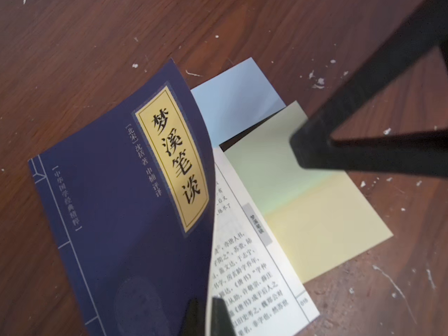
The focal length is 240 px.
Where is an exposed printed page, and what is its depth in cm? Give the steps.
Position in the image: (256, 281)
Endpoints: (211, 269), (272, 233)
Size in pixels = √((272 - 211)² + (269 - 233)²) = 71 px
Physical size ≈ 4.9 cm
Distance from the camera = focal length × physical size / size in pixels = 240 × 4.9 / 71 = 16.6 cm
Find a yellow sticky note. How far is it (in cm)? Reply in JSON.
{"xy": [324, 223], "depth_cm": 17.2}
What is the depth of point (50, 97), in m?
0.200
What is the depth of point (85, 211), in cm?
17.2
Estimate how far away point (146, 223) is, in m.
0.169
